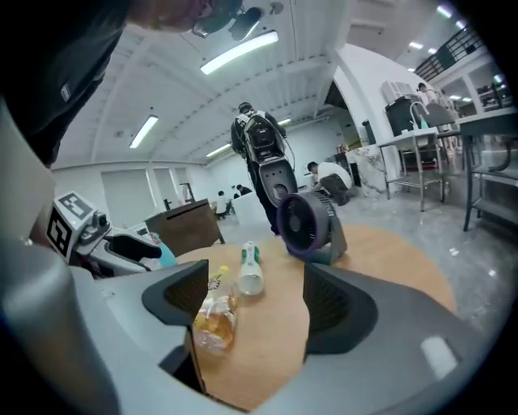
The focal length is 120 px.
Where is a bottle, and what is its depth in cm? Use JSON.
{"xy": [249, 271], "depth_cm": 25.2}
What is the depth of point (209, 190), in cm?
544.9
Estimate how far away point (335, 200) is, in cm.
206.5
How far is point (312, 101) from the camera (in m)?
3.071
